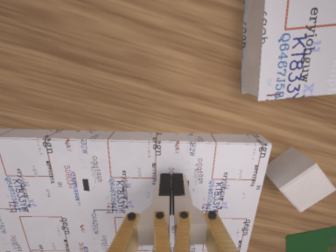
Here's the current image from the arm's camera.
finger-to-card gap = 19 cm
